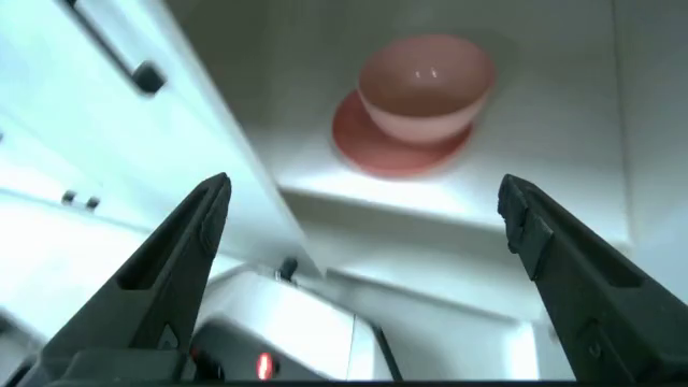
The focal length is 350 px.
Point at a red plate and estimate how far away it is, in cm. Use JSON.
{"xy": [403, 151], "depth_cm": 39.1}
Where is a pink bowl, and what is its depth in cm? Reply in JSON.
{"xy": [427, 83], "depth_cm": 41.7}
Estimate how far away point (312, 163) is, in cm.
43.0
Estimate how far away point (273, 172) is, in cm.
43.6
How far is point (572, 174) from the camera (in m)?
0.351
